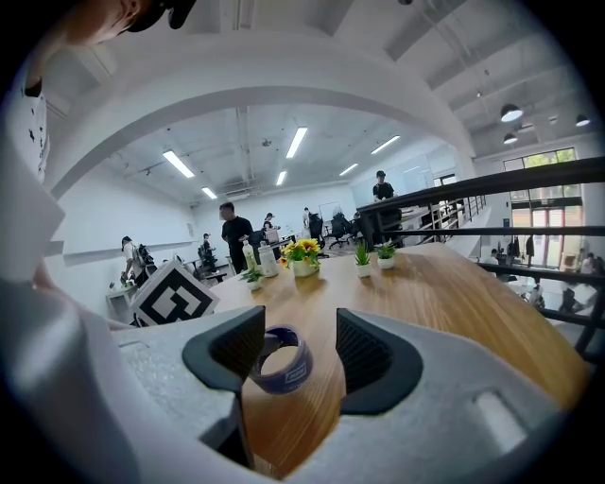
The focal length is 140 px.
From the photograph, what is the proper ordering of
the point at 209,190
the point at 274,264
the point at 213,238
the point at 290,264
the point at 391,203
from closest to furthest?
the point at 290,264 → the point at 274,264 → the point at 391,203 → the point at 209,190 → the point at 213,238

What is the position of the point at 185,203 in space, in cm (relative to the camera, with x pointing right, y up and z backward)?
(-486.4, 149.9, -492.4)

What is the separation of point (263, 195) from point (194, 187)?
104.04 inches

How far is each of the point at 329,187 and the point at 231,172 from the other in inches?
150.59

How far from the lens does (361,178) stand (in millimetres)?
5613

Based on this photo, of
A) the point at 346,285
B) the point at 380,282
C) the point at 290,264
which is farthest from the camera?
the point at 290,264

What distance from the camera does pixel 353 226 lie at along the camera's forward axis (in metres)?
4.244

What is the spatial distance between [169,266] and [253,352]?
10.6 cm

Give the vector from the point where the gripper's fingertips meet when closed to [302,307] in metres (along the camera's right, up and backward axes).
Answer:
(0.009, -0.143, -0.282)

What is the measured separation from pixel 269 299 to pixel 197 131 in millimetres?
3561

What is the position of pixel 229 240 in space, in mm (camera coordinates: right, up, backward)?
(-1146, -16, -2104)

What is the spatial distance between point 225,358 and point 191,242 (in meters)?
6.553

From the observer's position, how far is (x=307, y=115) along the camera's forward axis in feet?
8.791

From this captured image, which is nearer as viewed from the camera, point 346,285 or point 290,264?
point 346,285

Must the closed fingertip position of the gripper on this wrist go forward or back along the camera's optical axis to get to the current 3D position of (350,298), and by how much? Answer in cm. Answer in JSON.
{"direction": "forward", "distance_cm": 26.8}

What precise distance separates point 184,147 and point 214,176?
5.862 feet

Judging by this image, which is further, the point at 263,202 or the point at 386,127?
the point at 263,202

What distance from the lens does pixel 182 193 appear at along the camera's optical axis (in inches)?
168.18

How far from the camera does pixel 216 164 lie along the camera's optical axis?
3.526 metres

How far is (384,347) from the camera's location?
0.049 metres

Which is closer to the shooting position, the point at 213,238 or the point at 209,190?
the point at 209,190

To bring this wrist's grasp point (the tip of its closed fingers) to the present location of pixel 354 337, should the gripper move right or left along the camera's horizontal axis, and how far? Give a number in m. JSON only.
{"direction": "right", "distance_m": 0.037}

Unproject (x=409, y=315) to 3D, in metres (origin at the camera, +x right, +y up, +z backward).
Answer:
(0.223, -0.158, -0.236)

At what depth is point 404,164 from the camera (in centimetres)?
401.6

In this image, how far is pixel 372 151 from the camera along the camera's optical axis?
4.121 m

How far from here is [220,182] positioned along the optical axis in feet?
15.352

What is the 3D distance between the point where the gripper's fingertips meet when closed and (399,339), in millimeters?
77
